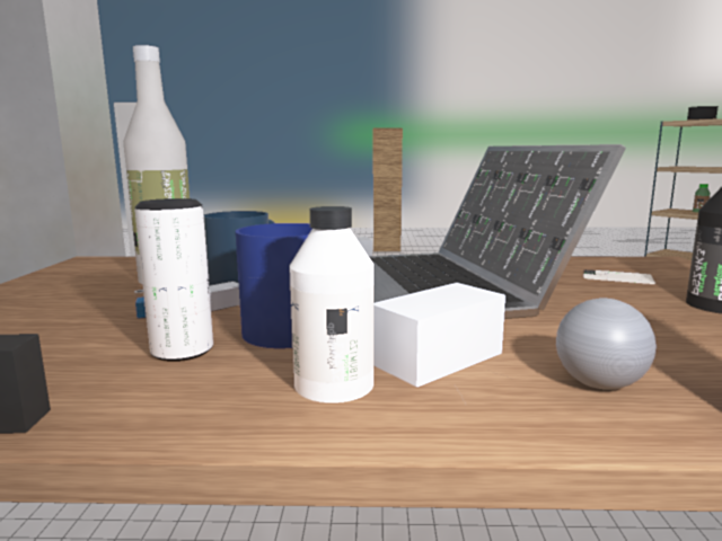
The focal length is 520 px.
Determine whether the card at (618, 276) or the block at (437, 331) is closer to the camera.
=> The block is closer.
Could you estimate how far the bottle at (332, 310) is from the camera?
=> 35.1 cm.
Farther one, the point at (363, 371) or the point at (267, 250)?
=> The point at (267, 250), by depth.
Can you tell how far the point at (484, 334) is from the camera?
=> It's 43.2 cm away.
